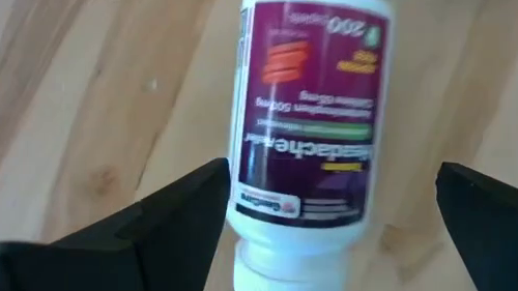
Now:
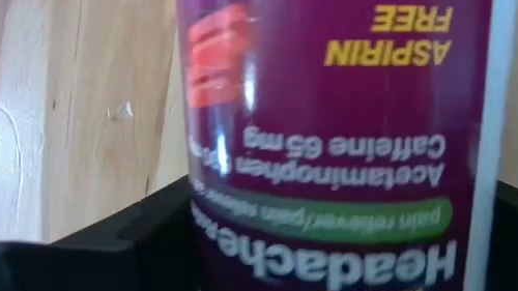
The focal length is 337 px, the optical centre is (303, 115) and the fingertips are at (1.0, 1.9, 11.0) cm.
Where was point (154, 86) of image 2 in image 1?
[177, 72]
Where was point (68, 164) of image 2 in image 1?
[100, 112]
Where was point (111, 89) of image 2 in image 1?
[146, 69]
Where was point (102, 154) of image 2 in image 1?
[129, 108]
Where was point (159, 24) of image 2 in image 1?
[188, 34]
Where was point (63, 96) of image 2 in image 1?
[109, 66]
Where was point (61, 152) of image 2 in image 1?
[97, 103]
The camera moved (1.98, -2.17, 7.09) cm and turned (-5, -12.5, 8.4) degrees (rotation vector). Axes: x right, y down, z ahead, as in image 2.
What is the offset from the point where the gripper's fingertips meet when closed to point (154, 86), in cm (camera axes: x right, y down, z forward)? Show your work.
Same point in image 1: (177, 72)
Lens distortion: small
With the camera's turn undone = (177, 72) rotated by (5, 12.5, -8.4) degrees = (248, 58)
Shift in x = 248 - 154 = 94 px
Pixels from centre = 248 - 303 = -55 px
Depth = (focal length × move right - pixels from centre × move ahead) / shift = (337 × 1.98 - (-55) × 7.09) / 94 = (667.26 - (-389.95)) / 94 = 1057.21 / 94 = 11.2 cm
Right of the camera = (x - centre x) × depth / focal length = (154 - 303) × 11.2 / 337 = -5.0 cm
Down from the camera = (y - centre y) × depth / focal length = (86 - 115) × 11.2 / 337 = -1.0 cm
Offset = (right, down, depth) - fingertips = (-5.0, -1.0, 11.2) - (1.0, 1.9, 11.0) = (-6.0, -2.9, 0.2) cm
Between the fingers? no
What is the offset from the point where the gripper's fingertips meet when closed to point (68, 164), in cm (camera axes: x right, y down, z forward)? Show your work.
Same point in image 1: (100, 112)
Lens distortion: small
With the camera's turn undone = (100, 112) rotated by (5, 12.5, -8.4) degrees = (189, 106)
Shift in x = 189 - 68 = 121 px
Pixels from centre = 189 - 303 = -114 px
Depth = (focal length × move right - pixels from centre × move ahead) / shift = (337 × 1.98 - (-114) × 7.09) / 121 = (667.26 - (-808.26)) / 121 = 1475.52 / 121 = 12.2 cm
Right of the camera = (x - centre x) × depth / focal length = (68 - 303) × 12.2 / 337 = -8.5 cm
Down from the camera = (y - centre y) × depth / focal length = (164 - 115) × 12.2 / 337 = 1.8 cm
Offset = (right, down, depth) - fingertips = (-8.5, 1.8, 12.2) - (1.0, 1.9, 11.0) = (-9.5, -0.1, 1.2) cm
Between the fingers? no
